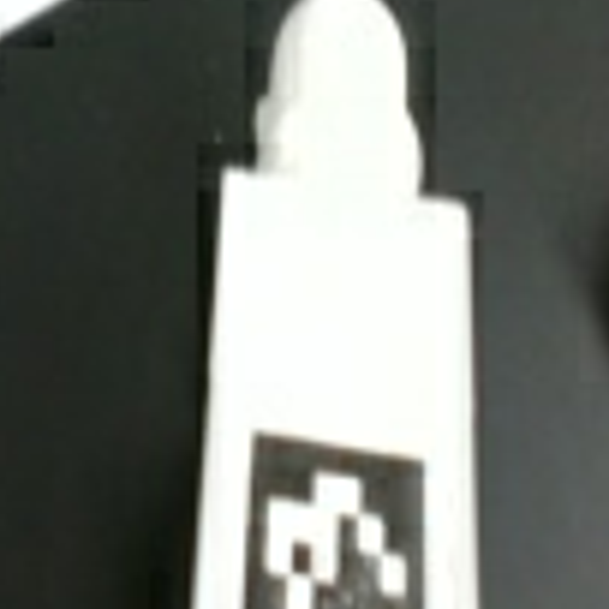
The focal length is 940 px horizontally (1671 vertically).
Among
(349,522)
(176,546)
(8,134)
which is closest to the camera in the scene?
(349,522)

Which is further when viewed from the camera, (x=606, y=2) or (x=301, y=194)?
(x=606, y=2)

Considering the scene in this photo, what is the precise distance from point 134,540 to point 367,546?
44 mm

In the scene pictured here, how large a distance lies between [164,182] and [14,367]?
0.030 meters

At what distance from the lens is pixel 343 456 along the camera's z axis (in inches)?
4.09

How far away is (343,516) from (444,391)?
0.049 feet

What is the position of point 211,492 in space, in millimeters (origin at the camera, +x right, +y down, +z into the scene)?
(-10, 11, 101)

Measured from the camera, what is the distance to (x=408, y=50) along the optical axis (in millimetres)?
167

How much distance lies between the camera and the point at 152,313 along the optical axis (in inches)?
5.69

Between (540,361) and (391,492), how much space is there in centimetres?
5.2

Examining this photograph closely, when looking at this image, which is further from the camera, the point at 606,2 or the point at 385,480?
the point at 606,2

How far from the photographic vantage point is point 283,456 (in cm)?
10.3

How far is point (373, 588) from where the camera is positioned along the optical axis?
0.325ft

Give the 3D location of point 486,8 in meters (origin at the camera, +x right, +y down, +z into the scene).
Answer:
(0.032, -0.029, 0.171)

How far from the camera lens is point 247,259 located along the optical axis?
0.366 feet

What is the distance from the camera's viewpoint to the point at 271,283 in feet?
0.363

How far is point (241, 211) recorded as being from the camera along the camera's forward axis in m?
0.114

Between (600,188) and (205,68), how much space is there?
0.218 ft

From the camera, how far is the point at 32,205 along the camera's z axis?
150mm

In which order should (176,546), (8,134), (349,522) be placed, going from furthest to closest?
1. (8,134)
2. (176,546)
3. (349,522)

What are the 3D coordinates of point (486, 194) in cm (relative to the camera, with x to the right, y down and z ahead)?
(3.0, -1.0, 15.8)

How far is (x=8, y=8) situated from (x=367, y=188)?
0.255 feet

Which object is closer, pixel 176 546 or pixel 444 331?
pixel 444 331
